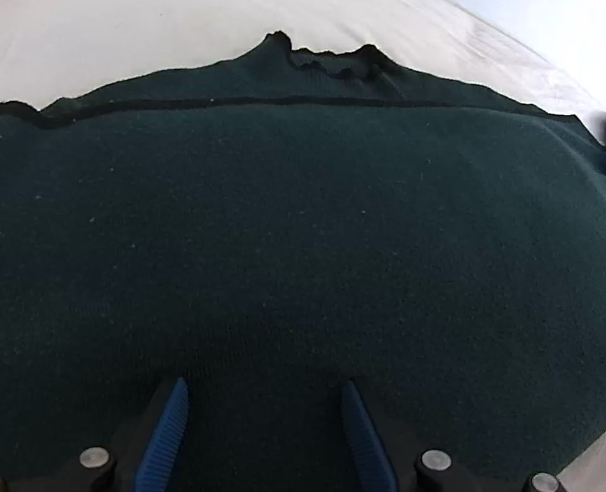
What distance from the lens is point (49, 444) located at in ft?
0.232

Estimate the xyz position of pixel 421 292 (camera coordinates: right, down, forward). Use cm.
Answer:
(3.8, 1.4, 11.9)

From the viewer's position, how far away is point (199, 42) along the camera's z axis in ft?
0.854

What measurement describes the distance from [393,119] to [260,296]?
117 millimetres

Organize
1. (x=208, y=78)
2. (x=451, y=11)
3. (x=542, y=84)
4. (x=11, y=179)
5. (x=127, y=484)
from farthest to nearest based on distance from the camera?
(x=451, y=11) > (x=542, y=84) > (x=208, y=78) > (x=11, y=179) > (x=127, y=484)

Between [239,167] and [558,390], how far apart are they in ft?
0.457

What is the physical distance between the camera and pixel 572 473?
0.098 meters

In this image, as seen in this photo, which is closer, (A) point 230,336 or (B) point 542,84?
(A) point 230,336

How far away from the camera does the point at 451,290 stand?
122 mm

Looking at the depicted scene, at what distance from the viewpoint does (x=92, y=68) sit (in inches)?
8.46

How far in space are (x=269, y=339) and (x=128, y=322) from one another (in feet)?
0.125

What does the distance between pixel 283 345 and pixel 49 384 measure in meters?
0.063

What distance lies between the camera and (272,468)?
82mm

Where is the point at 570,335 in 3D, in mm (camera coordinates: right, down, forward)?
(106, 32, 124)

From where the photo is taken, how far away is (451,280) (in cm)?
12.4

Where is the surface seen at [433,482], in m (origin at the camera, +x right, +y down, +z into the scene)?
(0.026, 0.043, 0.060)

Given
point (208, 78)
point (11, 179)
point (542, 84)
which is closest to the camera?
point (11, 179)

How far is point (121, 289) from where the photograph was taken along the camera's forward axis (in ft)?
0.327

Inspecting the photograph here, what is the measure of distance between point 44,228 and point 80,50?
0.214m

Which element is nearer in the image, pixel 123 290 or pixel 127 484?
pixel 127 484

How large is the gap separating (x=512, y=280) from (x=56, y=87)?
0.263 metres

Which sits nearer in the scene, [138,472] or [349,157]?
[138,472]

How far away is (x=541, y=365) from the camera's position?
0.372 ft
